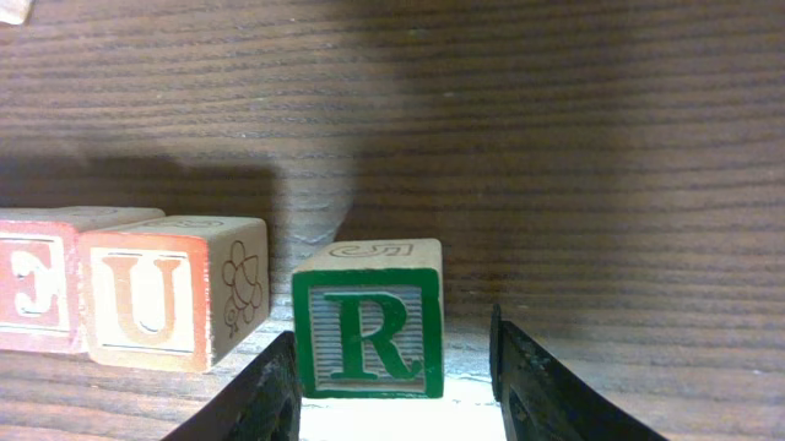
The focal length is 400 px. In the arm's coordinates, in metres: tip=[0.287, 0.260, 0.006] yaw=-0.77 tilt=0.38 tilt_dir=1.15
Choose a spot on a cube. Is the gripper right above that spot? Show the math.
Cube: at (366, 286)
Going straight down, the gripper lands at: (387, 364)
Gap right in the picture ≈ -0.002 m
Gap up in the picture ≈ 0.023 m
Picture right, in the arm's axes = (cos(yaw), sin(yaw)) = (cos(-0.77), sin(-0.77)) = (0.718, -0.696)
Picture up, in the arm's axes = (-sin(yaw), cos(yaw)) = (0.696, 0.718)
Move = gap right × picture right + gap up × picture up = -0.002 × (0.718, -0.696) + 0.023 × (0.696, 0.718) = (0.015, 0.018) m
New position = tip + move = (0.287, 0.260) + (0.015, 0.018) = (0.302, 0.278) m
Length of the move = √(0.015² + 0.018²) = 0.023 m
Lined up (within 0.02 m)? 0.023 ≥ 0.02, so no
